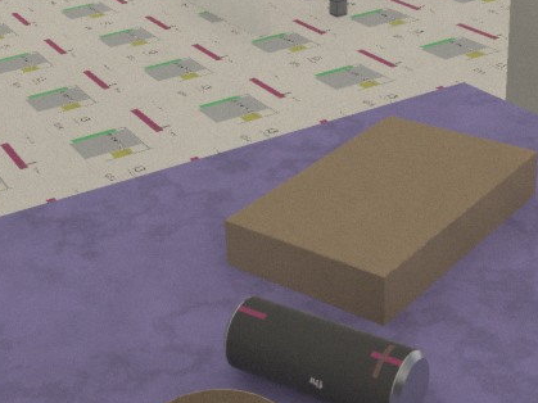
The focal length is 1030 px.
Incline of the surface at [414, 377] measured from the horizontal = 89 deg
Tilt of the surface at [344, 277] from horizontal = 90 deg
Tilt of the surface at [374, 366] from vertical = 56 deg
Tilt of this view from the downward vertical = 62 deg
